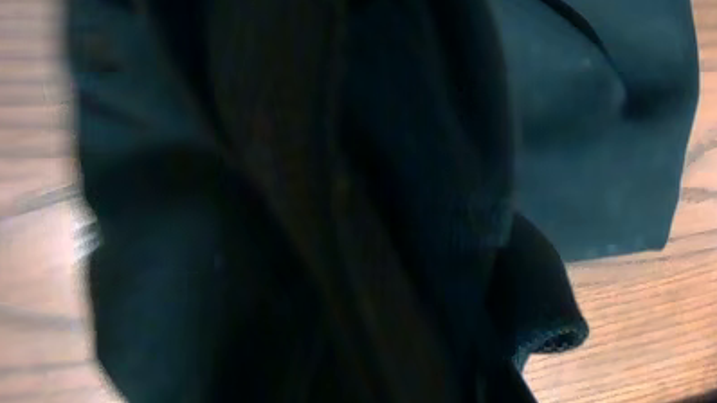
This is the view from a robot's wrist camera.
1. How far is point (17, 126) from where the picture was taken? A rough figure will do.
around 8 inches
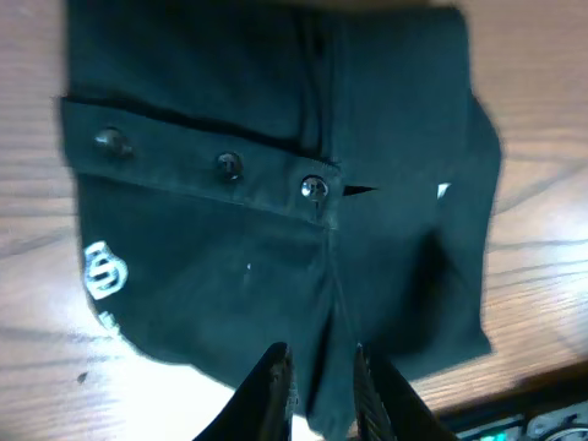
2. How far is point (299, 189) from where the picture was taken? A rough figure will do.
around 9 inches
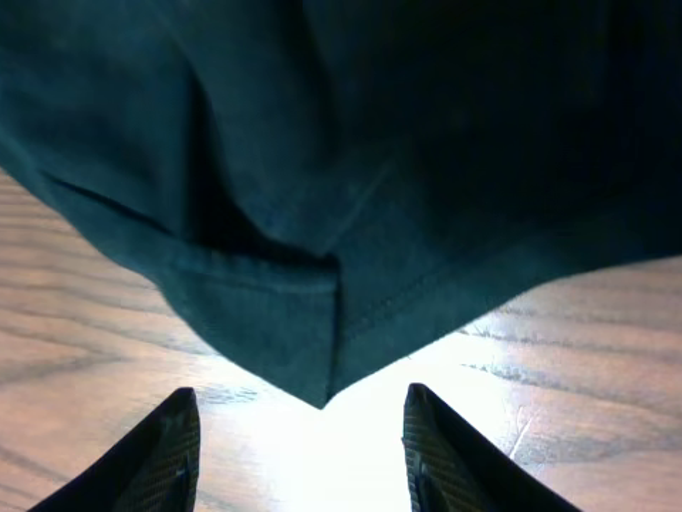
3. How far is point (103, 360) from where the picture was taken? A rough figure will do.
around 6 inches
